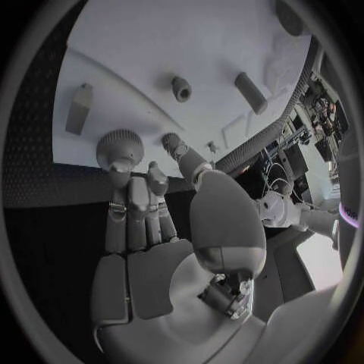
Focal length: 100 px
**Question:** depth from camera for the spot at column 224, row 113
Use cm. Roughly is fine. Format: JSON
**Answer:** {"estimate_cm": 13}

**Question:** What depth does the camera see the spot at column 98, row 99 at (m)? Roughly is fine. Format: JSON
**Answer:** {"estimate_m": 0.06}

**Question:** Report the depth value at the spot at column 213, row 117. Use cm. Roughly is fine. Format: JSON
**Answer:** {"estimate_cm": 13}

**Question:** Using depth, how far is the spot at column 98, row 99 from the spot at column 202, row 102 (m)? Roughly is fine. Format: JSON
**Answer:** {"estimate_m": 0.10}

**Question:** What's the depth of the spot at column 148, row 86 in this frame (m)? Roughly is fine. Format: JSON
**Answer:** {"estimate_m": 0.06}

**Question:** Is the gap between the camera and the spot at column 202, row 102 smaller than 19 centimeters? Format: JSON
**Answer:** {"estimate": true}

